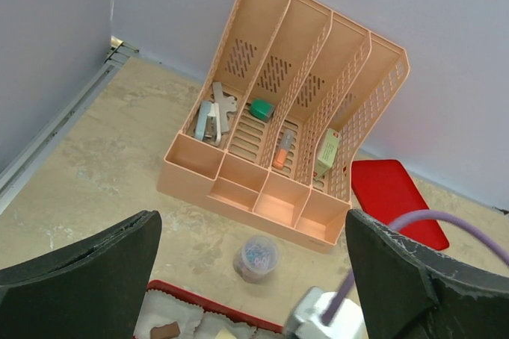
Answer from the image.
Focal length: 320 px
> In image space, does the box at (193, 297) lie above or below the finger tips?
In the picture, the box at (193, 297) is below the finger tips.
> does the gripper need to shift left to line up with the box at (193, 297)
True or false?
True.
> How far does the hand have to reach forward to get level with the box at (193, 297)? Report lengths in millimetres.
Still 72 mm.
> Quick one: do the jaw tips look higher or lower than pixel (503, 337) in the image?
In the image, the jaw tips appear higher than pixel (503, 337).
